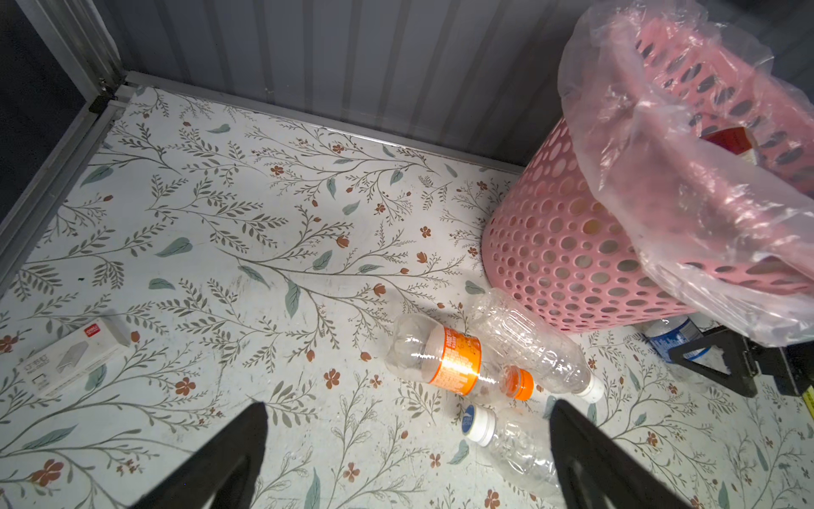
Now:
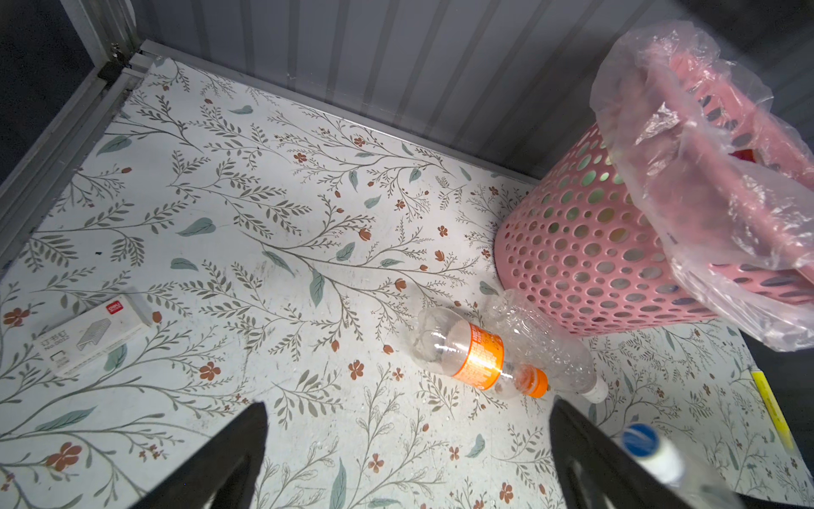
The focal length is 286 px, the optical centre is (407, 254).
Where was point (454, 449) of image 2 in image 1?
[435, 456]
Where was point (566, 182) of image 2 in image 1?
[540, 173]
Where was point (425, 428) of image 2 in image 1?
[404, 435]
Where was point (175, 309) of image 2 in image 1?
[152, 328]
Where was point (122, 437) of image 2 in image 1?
[101, 453]
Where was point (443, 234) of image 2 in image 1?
[426, 235]
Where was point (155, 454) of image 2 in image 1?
[132, 469]
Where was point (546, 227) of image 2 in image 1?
[524, 222]
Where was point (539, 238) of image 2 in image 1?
[518, 233]
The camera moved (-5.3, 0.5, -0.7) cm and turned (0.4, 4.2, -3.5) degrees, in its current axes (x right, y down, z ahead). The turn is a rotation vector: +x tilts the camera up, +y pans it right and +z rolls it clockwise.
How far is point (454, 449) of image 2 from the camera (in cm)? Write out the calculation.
Same point in image 1: (435, 456)
Lens distortion: small, but non-square pixels can throw off triangulation
Depth ~ 29.5 cm
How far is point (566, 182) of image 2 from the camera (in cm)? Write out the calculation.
Same point in image 1: (540, 173)
Lens distortion: small
Without the rotation = (540, 173) rotated by (-0.4, -4.2, 3.5) degrees = (520, 185)
Disparity in x = 520 - 566 = -46 px
Pixels from centre = 520 - 407 = 113 px
Depth = (focal length * move right - pixels from centre * move ahead) / disparity = (286 * (-5.3) - 113 * (-0.7)) / (-46) = (-1515.8 - (-79.1)) / (-46) = -1436.7 / (-46) = 31.2 cm
